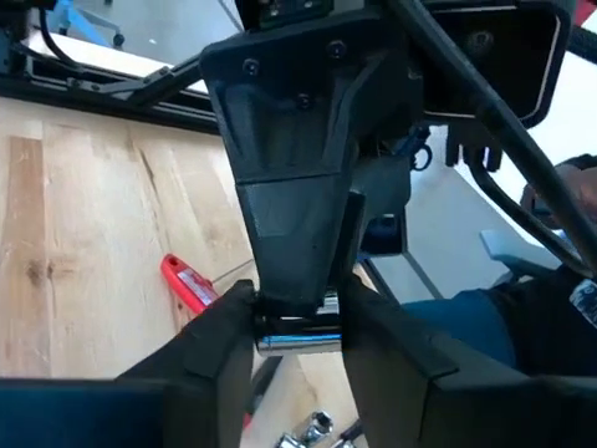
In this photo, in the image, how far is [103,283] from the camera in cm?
28.7

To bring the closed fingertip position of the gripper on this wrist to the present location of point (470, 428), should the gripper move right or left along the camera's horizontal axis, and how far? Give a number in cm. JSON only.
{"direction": "right", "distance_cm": 2.1}

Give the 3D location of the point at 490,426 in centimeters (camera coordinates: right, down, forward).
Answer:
(2.3, 2.4, 4.9)

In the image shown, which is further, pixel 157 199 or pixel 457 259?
pixel 457 259

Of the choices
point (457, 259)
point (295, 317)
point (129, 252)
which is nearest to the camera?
point (295, 317)

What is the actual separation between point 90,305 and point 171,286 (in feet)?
0.203

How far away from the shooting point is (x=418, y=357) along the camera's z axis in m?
0.067

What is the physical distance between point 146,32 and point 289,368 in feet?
9.341

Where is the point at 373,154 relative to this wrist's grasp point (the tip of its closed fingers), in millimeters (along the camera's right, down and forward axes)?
(26, -45, 37)

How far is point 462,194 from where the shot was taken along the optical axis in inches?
128.01

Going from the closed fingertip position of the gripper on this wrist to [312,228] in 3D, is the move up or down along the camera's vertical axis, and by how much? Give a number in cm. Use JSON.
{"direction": "up", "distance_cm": 1.9}

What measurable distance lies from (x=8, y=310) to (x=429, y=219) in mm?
2610

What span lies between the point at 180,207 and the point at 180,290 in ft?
0.359

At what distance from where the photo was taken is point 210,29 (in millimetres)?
3190

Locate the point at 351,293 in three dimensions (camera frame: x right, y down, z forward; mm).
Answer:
(12, 16, 96)

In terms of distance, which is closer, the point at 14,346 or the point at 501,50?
the point at 501,50

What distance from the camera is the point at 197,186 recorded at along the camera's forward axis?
42.5 centimetres

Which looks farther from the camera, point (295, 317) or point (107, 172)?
point (107, 172)

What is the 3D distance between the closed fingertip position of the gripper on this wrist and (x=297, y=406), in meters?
0.216

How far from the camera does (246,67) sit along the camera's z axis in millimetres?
116

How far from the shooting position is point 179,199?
39.6 cm

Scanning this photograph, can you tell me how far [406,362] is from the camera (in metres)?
0.069

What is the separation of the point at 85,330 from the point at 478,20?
270mm

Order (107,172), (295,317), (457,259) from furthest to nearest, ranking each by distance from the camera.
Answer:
(457,259) > (107,172) > (295,317)

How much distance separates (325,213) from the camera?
10.2cm

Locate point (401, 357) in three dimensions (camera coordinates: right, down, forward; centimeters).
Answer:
(1.7, 2.3, 7.0)

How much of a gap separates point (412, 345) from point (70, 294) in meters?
0.267
